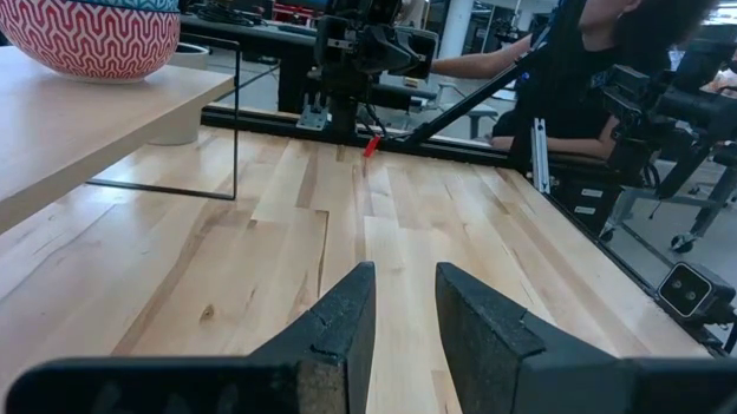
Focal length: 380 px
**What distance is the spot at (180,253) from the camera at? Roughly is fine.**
approximately 363 millimeters

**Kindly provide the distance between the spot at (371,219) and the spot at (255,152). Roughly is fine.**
approximately 261 millimeters

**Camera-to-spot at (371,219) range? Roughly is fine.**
approximately 481 millimeters

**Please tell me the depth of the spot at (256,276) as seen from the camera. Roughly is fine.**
approximately 350 millimeters

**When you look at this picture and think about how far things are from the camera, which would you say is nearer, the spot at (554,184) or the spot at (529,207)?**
the spot at (529,207)

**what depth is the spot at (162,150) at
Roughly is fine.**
approximately 575 millimeters

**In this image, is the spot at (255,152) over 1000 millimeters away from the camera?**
no

